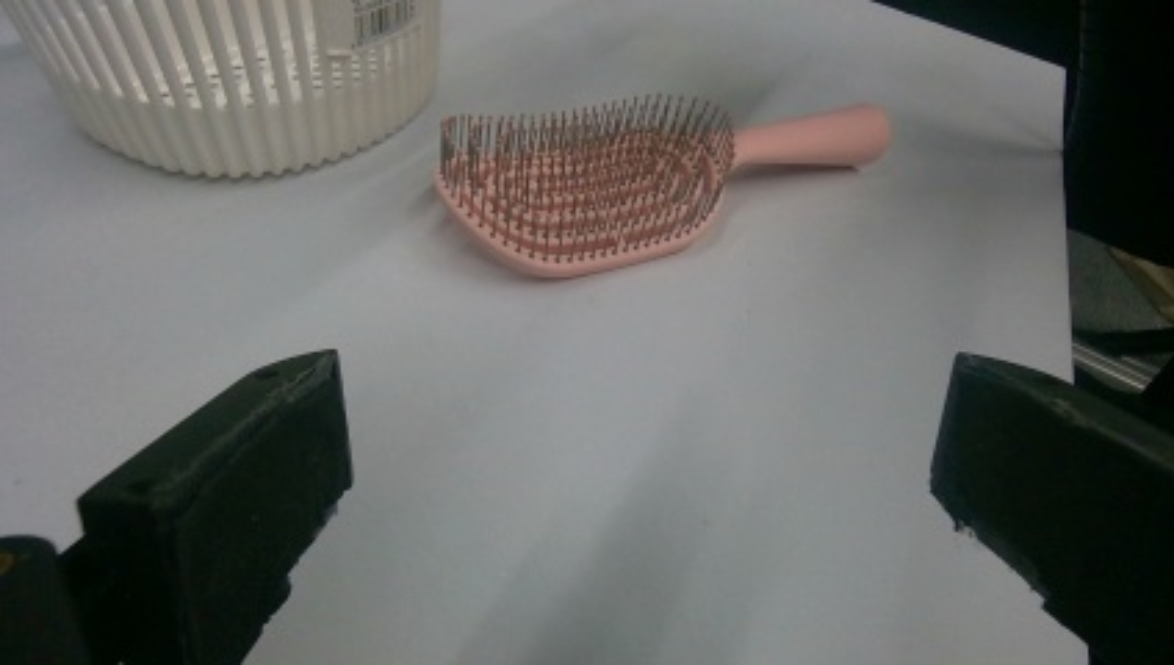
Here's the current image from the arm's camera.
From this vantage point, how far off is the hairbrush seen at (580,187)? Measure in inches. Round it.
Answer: I'd say 10 in.
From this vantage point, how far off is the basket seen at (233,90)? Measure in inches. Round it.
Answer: I'd say 8 in.
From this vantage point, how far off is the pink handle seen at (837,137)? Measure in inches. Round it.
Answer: I'd say 11 in.
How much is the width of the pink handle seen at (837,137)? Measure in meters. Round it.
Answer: Looks like 0.02 m.
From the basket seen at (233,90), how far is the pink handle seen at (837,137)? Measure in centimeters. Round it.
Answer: Around 25 cm, point to point.
